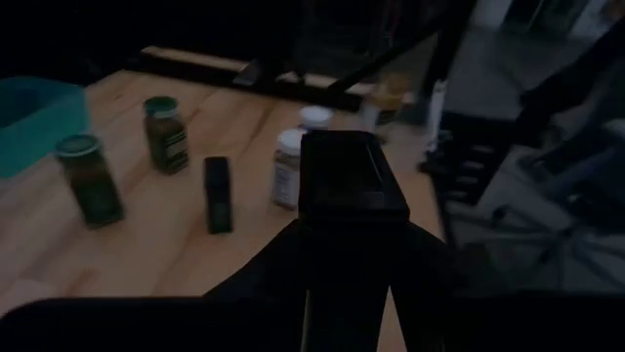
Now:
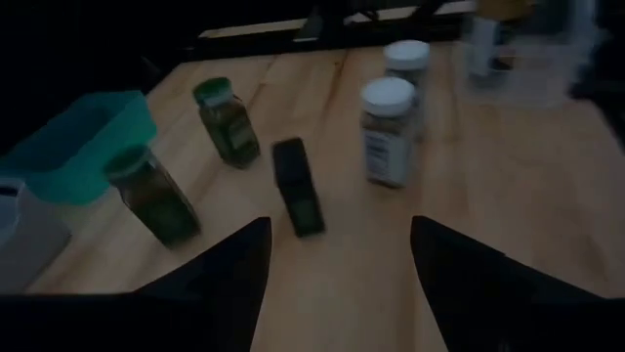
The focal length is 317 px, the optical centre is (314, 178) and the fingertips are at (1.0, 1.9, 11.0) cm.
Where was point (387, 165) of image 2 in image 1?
[288, 191]
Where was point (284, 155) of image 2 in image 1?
[214, 166]
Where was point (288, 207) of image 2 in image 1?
[209, 207]
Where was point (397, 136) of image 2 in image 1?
[298, 171]
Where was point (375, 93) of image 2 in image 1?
[289, 138]
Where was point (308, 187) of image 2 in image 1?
[226, 196]
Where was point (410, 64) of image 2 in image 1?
[318, 124]
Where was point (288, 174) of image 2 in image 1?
[215, 180]
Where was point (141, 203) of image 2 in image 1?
[81, 182]
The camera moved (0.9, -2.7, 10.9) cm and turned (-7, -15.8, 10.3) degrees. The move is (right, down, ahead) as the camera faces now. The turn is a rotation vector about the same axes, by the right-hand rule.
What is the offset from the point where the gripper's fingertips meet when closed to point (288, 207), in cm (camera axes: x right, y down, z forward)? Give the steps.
In image 1: (209, 207)
Lens distortion: small
With the camera's turn undone = (209, 207) rotated by (7, 15.8, -10.3) degrees = (303, 177)
Parallax in y = 177 - 207 = -30 px
Pixels from centre = 177 - 178 = -1 px
Depth = (focal length * move down - pixels from centre * move ahead) / parallax = (317 * (-2.7) - (-1) * 10.9) / (-30) = (-855.9 - (-10.9)) / (-30) = -845 / (-30) = 28.2 cm
Right of the camera = (x - centre x) * depth / focal length = (288 - 314) * 28.2 / 317 = -2.3 cm
Down from the camera = (y - centre y) * depth / focal length = (207 - 178) * 28.2 / 317 = 2.6 cm
Offset = (right, down, depth) - fingertips = (-2.3, 2.6, 28.2) - (1.0, 1.9, 11.0) = (-3.3, 0.7, 17.2) cm
Between the fingers? no
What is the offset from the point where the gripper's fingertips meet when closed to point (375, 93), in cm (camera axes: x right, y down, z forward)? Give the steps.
In image 1: (289, 138)
Lens distortion: small
With the camera's turn undone = (289, 138) rotated by (7, 15.8, -10.3) degrees = (367, 94)
Parallax in x = 367 - 375 = -8 px, too small to triangulate
Depth: about 28.4 cm
Right of the camera = (x - centre x) * depth / focal length = (375 - 314) * 28.4 / 317 = 5.5 cm
Down from the camera = (y - centre y) * depth / focal length = (93 - 178) * 28.4 / 317 = -7.6 cm
Offset = (right, down, depth) - fingertips = (5.5, -7.6, 28.4) - (1.0, 1.9, 11.0) = (4.5, -9.5, 17.4) cm
Between the fingers? no
